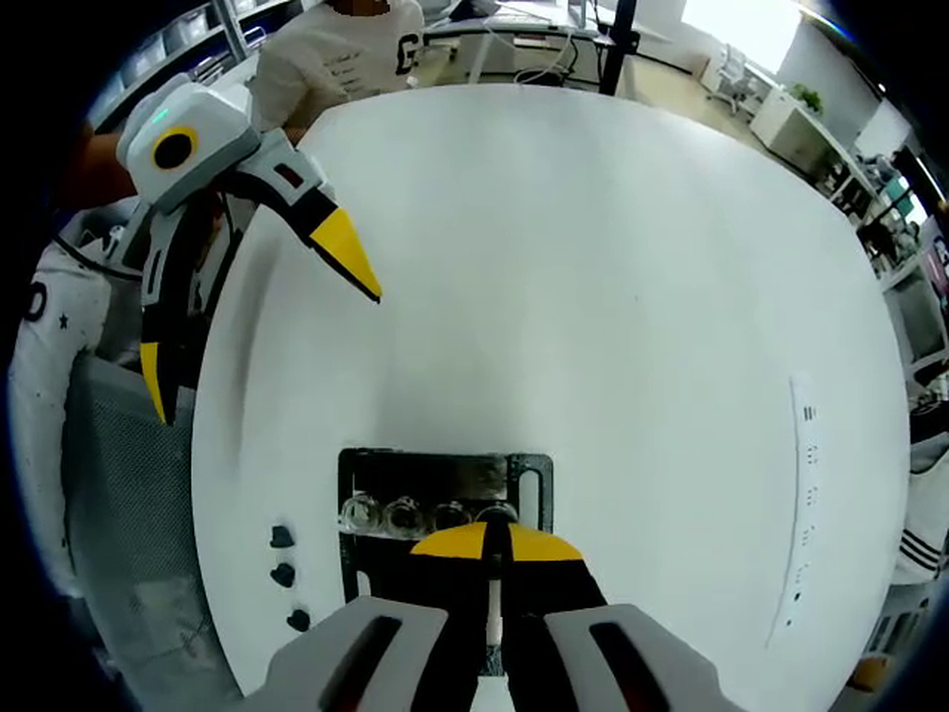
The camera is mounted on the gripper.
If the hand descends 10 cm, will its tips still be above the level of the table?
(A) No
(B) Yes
A
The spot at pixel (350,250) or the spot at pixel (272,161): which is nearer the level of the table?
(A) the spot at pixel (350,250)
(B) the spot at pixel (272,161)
A
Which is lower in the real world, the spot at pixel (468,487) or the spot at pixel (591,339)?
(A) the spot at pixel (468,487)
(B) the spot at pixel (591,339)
B
